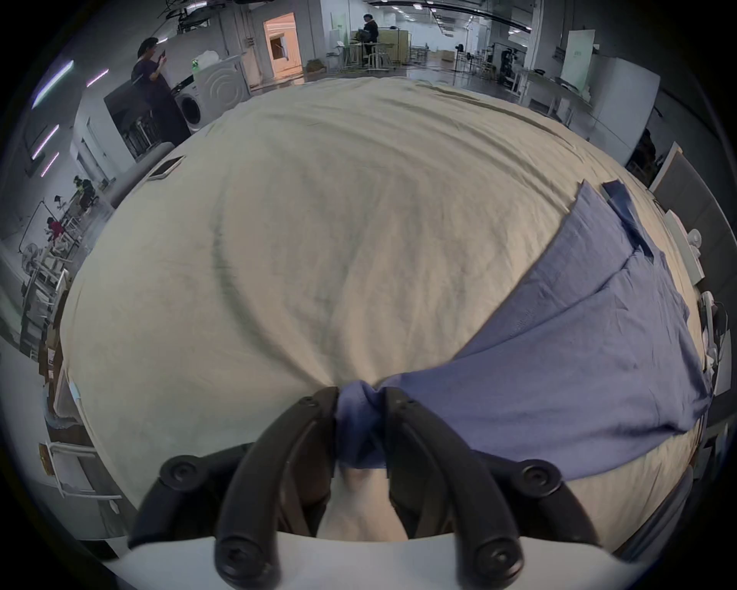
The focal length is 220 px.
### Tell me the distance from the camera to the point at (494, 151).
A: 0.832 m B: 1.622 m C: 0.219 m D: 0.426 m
C

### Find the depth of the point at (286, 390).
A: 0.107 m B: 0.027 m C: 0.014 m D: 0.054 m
A

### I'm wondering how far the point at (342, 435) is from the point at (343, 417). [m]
0.010 m

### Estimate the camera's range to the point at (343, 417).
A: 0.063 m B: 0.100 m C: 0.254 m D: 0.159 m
B

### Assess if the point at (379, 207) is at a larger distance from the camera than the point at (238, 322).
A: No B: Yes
B

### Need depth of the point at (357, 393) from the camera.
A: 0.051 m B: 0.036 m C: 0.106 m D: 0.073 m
C

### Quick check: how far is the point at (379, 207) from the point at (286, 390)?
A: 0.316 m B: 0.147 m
B

